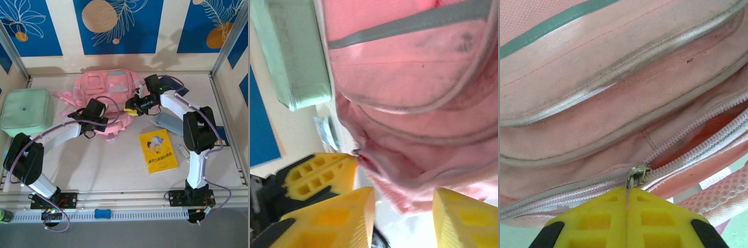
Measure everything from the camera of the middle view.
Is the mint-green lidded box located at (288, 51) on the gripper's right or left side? Left.
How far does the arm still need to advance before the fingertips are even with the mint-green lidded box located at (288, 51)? Roughly 13.6 in.
